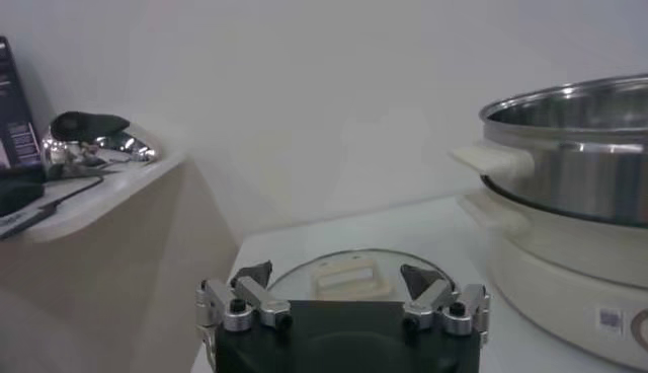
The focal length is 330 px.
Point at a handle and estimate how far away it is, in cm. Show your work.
Pixel: (502, 162)
Endpoints: (453, 150), (533, 169)
Span in pixels = √((533 − 453)² + (169 − 150)²) = 82 px
Real span ≈ 8.1 cm
Distance from the camera = focal length × real span ÷ span in pixels = 330 × 8.1 ÷ 82 = 32.6 cm
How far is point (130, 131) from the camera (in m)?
0.596
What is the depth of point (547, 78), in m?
0.619
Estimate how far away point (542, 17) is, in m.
0.582
